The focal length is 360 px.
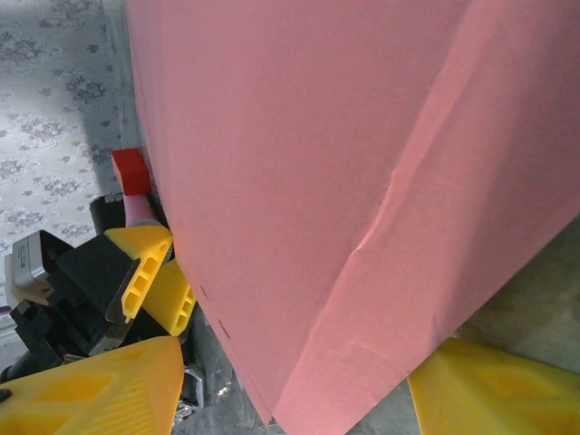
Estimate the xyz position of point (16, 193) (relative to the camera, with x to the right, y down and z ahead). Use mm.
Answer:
(-435, -39, 554)

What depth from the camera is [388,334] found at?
3.73 inches

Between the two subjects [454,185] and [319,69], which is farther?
[319,69]

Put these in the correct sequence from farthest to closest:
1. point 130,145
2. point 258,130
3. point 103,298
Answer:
point 130,145 > point 103,298 > point 258,130

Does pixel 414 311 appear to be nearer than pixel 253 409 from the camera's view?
Yes

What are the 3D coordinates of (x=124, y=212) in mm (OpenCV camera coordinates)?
(-208, -7, 439)

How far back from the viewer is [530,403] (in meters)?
0.060

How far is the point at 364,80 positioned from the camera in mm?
81

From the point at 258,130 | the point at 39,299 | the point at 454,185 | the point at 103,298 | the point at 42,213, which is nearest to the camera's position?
the point at 454,185

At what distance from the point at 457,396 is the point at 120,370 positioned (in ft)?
0.221

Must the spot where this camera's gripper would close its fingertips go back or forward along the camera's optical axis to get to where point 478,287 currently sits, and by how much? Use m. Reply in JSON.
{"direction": "back", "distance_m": 0.022}

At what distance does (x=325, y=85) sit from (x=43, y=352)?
0.206 meters

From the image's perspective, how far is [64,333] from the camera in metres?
0.205

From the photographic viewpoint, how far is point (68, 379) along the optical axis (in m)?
0.070

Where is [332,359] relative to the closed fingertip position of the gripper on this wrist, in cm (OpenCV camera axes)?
(1.3, 1.3, 2.7)

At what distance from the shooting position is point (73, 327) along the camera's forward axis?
0.667 ft

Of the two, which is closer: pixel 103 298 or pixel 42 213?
pixel 103 298

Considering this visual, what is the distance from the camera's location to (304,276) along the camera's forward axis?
12.1 cm

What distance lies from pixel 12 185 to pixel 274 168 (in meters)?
0.600

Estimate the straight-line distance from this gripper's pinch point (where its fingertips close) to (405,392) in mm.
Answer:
45

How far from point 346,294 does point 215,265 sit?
100mm

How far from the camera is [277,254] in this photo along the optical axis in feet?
0.431

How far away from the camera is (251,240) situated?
0.146m

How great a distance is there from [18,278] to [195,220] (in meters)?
0.158

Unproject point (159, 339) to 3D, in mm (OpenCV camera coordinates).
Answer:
(-33, 30, 88)

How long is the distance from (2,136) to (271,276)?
53.5 cm

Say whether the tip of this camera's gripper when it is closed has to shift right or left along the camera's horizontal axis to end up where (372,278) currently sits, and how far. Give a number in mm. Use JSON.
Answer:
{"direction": "right", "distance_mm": 21}
